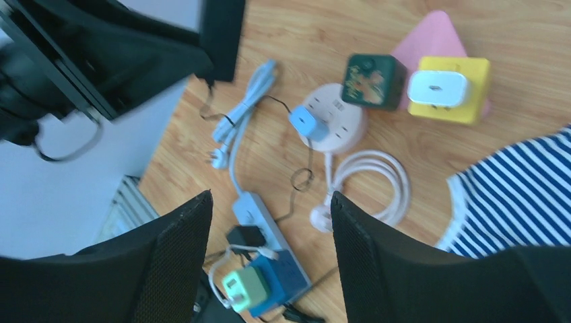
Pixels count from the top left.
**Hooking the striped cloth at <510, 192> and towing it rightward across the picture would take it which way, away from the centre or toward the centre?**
away from the centre

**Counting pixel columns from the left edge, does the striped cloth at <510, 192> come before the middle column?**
no

